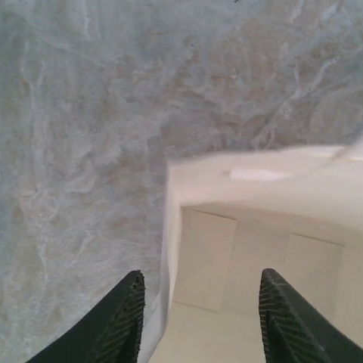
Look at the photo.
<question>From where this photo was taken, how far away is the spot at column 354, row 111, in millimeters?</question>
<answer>Around 383 millimeters.</answer>
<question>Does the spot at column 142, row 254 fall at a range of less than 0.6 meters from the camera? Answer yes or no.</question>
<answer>Yes</answer>
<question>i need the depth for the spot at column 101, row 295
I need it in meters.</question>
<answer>Maybe 0.350 meters.</answer>
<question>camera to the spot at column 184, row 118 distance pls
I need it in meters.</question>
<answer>That's 0.383 meters.</answer>
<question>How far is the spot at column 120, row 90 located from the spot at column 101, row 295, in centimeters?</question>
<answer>25.6 centimeters</answer>
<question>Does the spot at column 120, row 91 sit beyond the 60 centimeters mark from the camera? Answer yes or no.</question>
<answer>No</answer>
